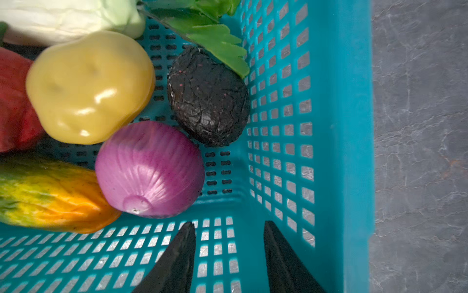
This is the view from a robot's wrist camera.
Input: Using the dark wrinkled avocado as the origin, is the teal basket at (293,175) up or down along the image's vertical axis?
A) up
B) down
Output: B
Input: Determine whether the gripper fingers lie to the left or right of the teal basket at (293,175) in image coordinates.
A) left
B) right
Output: A
Input: in this photo, which way does the teal basket at (293,175) have to slide to end up at the dark wrinkled avocado: right or left?
A) right
B) left
Output: B
Input: Would the gripper fingertips overshoot the dark wrinkled avocado given a forward move of 0.02 m?
A) No
B) Yes
Output: A
